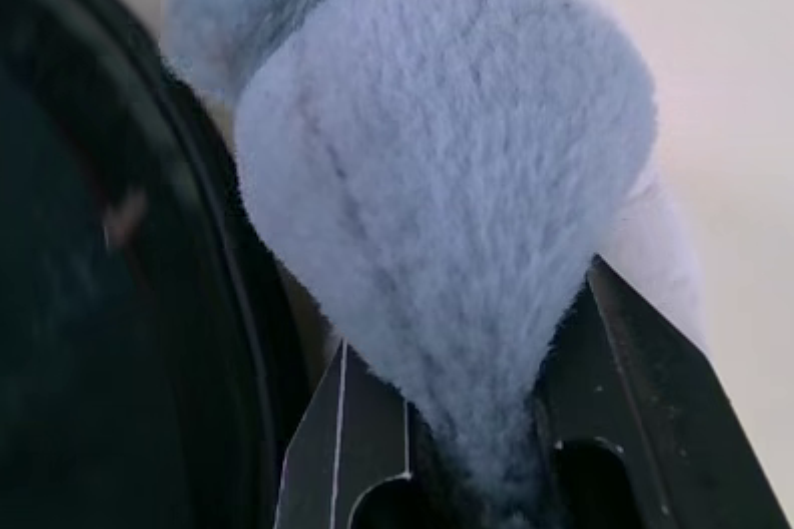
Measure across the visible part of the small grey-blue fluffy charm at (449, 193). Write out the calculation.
Actual span ≈ 3.6 cm
Edge pixels: (307, 291), (642, 61)
Apparent span = √((642 - 307)² + (291 - 61)²) = 406 px
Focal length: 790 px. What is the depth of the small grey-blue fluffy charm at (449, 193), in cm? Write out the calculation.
Depth = focal length × actual span / apparent span = 790 × 3.6 / 406 = 7.0 cm
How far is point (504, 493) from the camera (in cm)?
6.5
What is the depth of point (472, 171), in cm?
6.5
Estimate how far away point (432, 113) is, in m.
0.067
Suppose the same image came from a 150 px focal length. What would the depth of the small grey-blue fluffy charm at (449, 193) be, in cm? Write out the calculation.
Depth = focal length × actual span / apparent span = 150 × 3.6 / 406 = 1.3 cm
